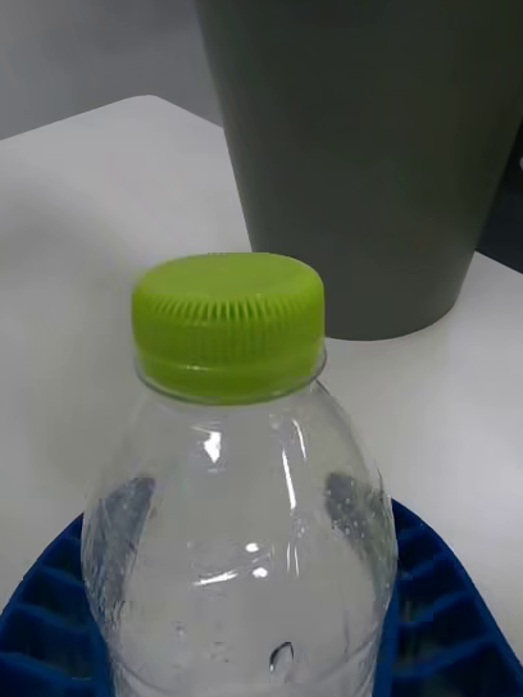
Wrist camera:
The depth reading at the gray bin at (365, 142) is twenty-four centimetres.
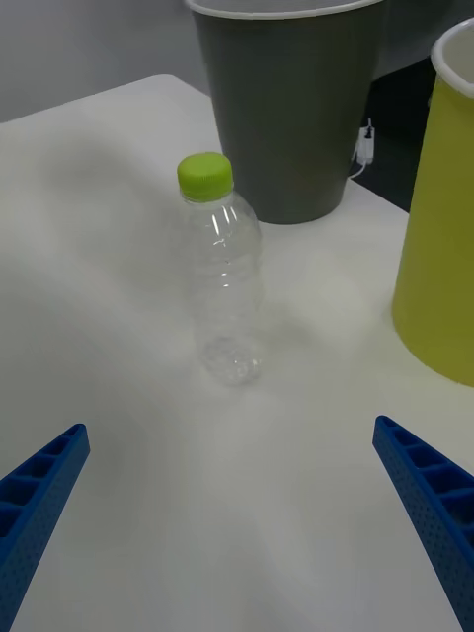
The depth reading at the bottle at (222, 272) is twenty-four centimetres.
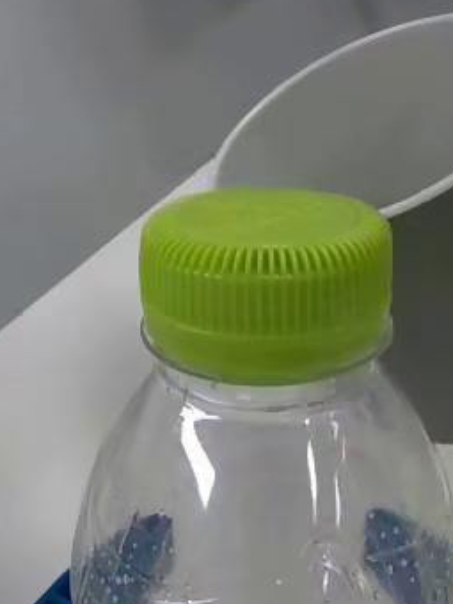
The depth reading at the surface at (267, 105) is forty-eight centimetres.
